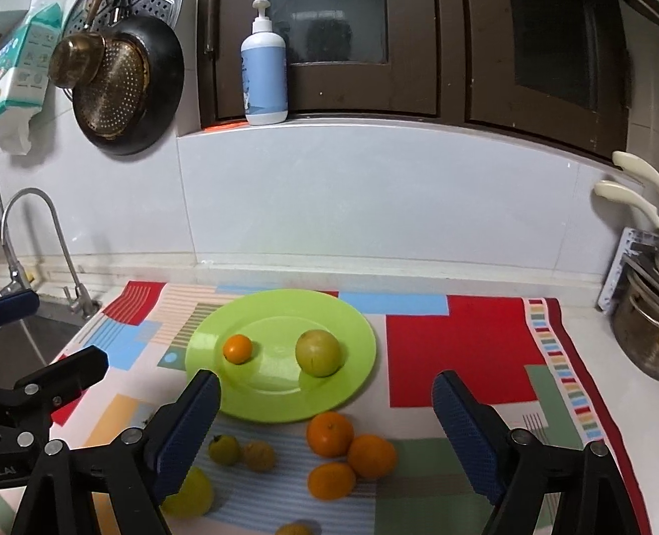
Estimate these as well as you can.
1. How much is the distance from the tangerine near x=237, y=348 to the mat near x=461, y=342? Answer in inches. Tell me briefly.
Close to 10.6 inches.
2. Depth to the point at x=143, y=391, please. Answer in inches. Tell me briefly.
Somewhere near 11.1 inches.
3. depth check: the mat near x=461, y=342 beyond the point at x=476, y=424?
Yes
